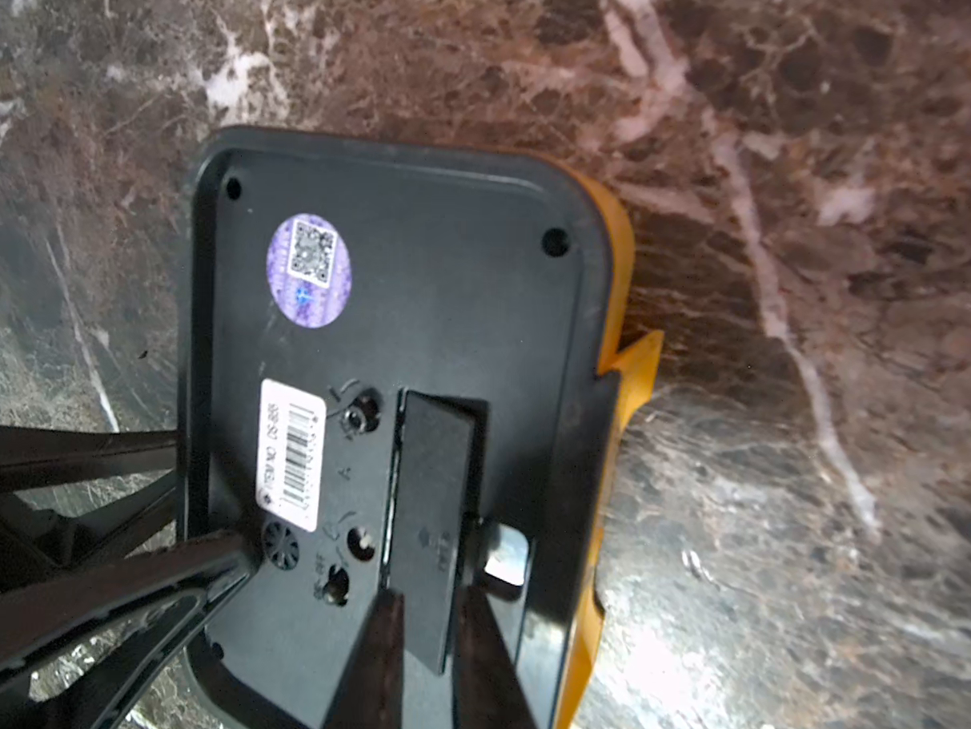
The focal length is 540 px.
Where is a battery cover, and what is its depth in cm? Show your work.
Location: (437, 477)
Endpoints: (415, 658), (443, 402)
Size in pixels = sqrt((443 - 415)**2 + (658 - 402)**2) = 258 px
Real size ~ 5.3 cm
Distance from the camera = focal length * real size / size in pixels = 540 * 5.3 / 258 = 11.1 cm
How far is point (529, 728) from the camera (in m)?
0.06
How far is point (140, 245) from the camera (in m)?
0.20
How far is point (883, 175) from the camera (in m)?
0.10
